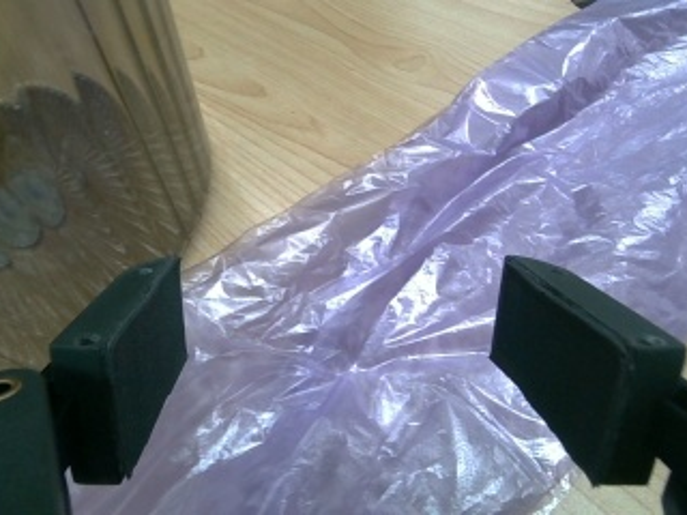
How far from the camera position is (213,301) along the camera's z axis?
0.135m

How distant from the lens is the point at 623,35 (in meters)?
0.207

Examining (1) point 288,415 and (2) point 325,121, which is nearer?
(1) point 288,415

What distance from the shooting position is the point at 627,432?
69 mm

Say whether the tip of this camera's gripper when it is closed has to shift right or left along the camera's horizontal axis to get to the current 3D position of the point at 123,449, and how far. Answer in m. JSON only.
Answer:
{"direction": "left", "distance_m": 0.031}

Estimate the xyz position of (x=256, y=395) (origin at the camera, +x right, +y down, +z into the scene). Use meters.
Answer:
(-0.026, 0.041, 0.136)

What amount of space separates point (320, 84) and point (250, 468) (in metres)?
0.163

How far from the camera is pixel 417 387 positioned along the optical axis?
0.446 feet

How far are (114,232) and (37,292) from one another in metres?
0.028

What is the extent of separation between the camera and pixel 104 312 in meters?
0.071

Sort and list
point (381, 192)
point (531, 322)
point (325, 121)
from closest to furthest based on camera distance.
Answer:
1. point (531, 322)
2. point (381, 192)
3. point (325, 121)

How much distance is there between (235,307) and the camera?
0.137 metres

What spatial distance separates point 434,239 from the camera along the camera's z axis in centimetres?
15.7

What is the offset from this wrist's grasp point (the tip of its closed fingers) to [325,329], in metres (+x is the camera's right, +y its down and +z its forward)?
(-0.005, 0.016, 0.033)

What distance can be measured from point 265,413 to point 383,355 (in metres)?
0.039

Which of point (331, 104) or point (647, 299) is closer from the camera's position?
point (647, 299)

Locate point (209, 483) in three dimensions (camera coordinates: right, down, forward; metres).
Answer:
(-0.037, 0.062, 0.124)

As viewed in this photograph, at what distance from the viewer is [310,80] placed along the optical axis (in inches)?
8.47

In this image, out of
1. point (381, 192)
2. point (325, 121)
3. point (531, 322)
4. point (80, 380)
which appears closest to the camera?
point (80, 380)

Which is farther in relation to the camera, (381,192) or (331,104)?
(331,104)

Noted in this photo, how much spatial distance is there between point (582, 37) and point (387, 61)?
8.1 cm

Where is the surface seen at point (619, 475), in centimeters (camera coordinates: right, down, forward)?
(4.0, 3.2, 7.1)

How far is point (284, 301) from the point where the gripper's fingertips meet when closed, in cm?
3.8

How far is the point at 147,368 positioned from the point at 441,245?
106 millimetres

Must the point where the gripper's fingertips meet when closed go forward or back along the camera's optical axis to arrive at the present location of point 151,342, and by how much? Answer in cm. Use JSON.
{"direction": "back", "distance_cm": 3.7}

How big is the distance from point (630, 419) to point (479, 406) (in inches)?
2.61

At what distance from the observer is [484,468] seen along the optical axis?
12.3 centimetres
